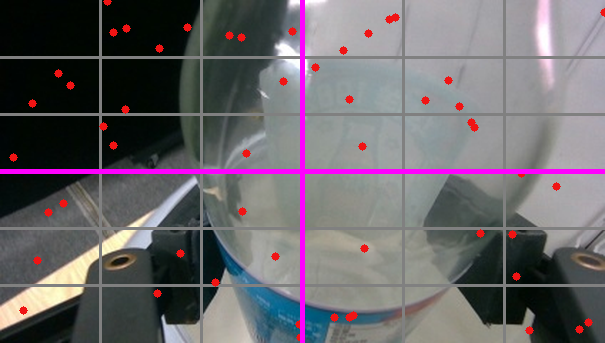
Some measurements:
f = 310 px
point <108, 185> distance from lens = 1.28 m
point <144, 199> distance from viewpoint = 1.26 m
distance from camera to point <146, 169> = 1.35 m
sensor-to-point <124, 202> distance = 1.24 m
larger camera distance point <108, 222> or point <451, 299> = point <108, 222>
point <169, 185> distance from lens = 1.32 m
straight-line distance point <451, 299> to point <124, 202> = 1.25 m
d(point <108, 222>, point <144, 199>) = 0.15 m
